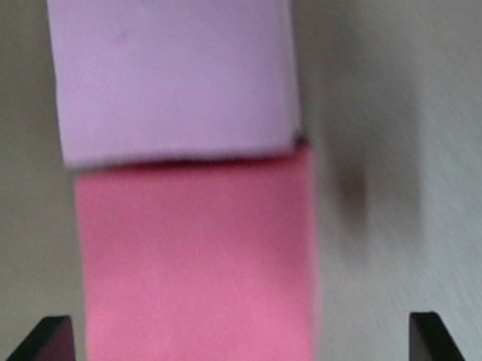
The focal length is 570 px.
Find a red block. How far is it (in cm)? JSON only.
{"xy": [201, 274], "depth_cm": 14.4}
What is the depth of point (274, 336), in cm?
14.4
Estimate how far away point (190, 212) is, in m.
0.143
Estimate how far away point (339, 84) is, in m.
0.197
